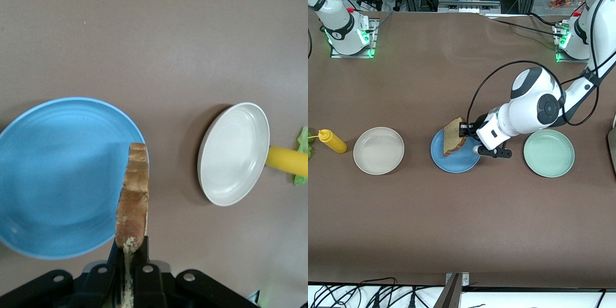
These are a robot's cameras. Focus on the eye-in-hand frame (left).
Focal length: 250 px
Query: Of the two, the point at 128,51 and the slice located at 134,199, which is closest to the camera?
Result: The slice located at 134,199
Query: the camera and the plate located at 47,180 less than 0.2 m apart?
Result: No
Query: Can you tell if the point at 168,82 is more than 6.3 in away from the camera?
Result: Yes
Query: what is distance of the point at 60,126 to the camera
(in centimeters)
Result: 28.0 cm
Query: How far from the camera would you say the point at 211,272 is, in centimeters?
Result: 58.0 cm
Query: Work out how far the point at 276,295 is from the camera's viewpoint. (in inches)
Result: 34.9 in
